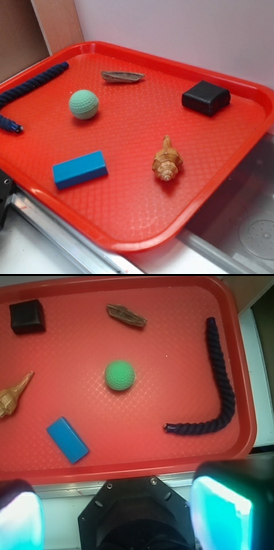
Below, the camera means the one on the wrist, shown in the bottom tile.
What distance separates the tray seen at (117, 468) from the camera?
0.274 m
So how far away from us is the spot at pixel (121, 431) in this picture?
0.292 m
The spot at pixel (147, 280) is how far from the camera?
0.313 m
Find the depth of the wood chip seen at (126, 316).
0.305 m
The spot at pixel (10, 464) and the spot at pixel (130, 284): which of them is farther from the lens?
the spot at pixel (130, 284)
